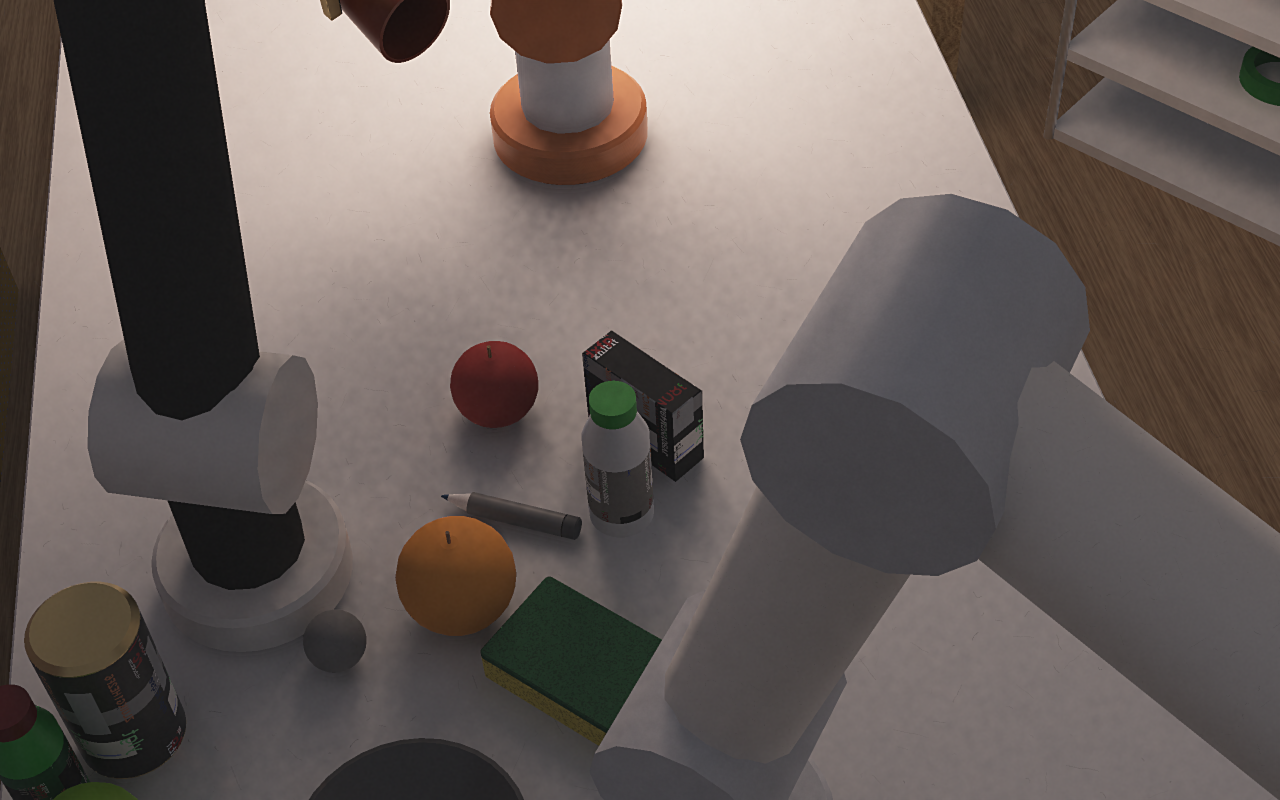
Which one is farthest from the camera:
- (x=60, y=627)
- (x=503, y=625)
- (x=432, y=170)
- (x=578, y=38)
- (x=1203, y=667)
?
(x=432, y=170)

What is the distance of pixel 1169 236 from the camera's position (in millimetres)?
2223

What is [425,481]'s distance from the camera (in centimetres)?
122.7

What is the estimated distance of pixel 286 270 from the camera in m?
1.38

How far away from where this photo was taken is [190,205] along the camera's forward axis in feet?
3.09

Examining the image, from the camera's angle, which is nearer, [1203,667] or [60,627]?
[1203,667]

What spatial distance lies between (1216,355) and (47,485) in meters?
1.39

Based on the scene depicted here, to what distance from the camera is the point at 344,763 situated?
105.3 centimetres

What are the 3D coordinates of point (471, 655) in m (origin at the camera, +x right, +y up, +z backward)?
(-0.108, -0.164, -1.129)

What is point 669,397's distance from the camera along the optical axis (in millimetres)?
1172

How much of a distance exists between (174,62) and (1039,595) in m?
0.52

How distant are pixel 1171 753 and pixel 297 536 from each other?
56.2cm

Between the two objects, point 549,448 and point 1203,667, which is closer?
point 1203,667

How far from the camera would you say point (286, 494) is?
1.06m

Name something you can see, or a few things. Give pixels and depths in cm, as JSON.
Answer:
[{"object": "box", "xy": [655, 401], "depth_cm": 117.1}, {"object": "sponge", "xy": [569, 658], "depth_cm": 109.0}]

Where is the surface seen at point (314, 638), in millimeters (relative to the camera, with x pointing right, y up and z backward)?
(-204, -149, -1100)

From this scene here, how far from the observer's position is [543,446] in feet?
4.08

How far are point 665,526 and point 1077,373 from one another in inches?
12.80
